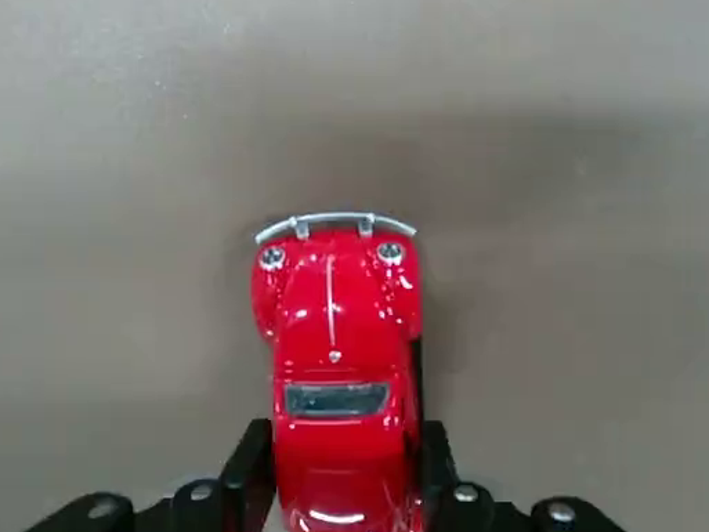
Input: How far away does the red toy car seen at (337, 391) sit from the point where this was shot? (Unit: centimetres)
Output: 13.1 centimetres.
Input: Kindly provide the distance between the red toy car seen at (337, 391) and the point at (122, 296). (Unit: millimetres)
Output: 77 millimetres.
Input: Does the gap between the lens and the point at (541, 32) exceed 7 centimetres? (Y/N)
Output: Y.
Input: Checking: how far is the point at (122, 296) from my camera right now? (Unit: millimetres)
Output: 165 millimetres.
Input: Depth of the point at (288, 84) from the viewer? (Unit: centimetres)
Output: 14.2 centimetres.
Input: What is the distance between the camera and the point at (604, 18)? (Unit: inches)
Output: 5.2 inches.
